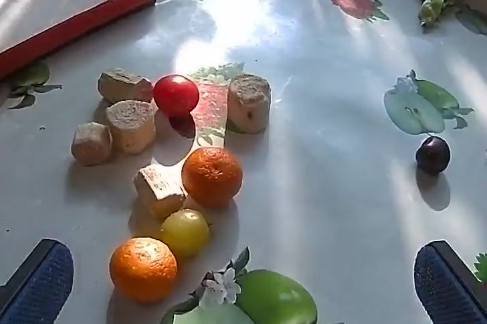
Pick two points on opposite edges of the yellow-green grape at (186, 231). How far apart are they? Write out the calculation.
Real size ≈ 2.5 cm
Opposite edges: (170, 215), (202, 248)
Apparent size = sqrt((202 - 170)^2 + (248 - 215)^2) = 46 px
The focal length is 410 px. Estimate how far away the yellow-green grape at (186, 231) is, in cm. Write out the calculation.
Distance = focal length * real size / apparent size = 410 * 2.5 / 46 = 22.3 cm
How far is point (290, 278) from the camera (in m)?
0.225
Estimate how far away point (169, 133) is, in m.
0.291
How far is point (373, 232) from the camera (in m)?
0.253
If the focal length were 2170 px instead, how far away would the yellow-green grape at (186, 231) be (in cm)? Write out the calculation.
Distance = focal length * real size / apparent size = 2170 * 2.5 / 46 = 117.9 cm
